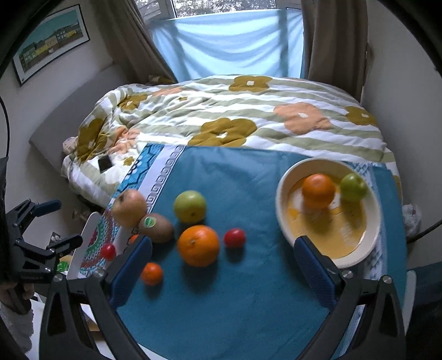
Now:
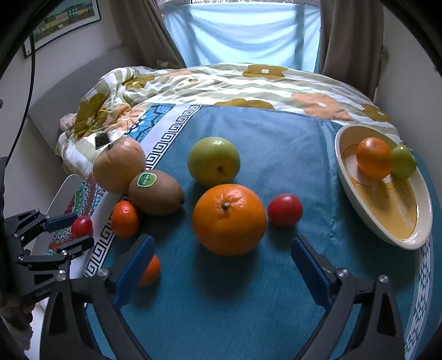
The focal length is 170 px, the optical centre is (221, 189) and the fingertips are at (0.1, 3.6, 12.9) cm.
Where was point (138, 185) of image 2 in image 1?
[144, 226]
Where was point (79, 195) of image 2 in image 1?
[100, 226]
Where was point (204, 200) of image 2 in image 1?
[182, 237]
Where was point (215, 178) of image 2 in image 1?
[191, 219]
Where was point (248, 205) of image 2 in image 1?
[206, 241]
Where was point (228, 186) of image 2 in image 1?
[197, 227]
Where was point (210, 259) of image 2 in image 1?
[191, 268]
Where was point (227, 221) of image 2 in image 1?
[193, 250]
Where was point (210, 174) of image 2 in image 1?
[187, 217]
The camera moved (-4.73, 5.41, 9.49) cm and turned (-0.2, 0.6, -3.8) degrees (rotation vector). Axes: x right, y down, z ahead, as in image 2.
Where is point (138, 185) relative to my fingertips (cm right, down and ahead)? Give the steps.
Same point in image 1: (144, 226)
Lens distortion: too large to triangulate
Depth ≈ 15.7 cm
Right of the camera ≈ -8.4 cm
Down from the camera ≈ -0.4 cm
Offset = (right, down, depth) - fingertips = (-8.4, -0.4, 15.7) - (0.1, 3.6, 12.9) = (-8.5, -4.0, 2.8) cm
Between the fingers? no
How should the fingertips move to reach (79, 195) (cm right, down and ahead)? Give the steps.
Same point in image 1: (100, 226)
Lens distortion: too large to triangulate
Depth ≈ 20.4 cm
Right of the camera ≈ -23.2 cm
Down from the camera ≈ 1.0 cm
Offset = (right, down, depth) - fingertips = (-23.2, 1.0, 20.4) - (0.1, 3.6, 12.9) = (-23.3, -2.6, 7.5) cm
Between the fingers? no
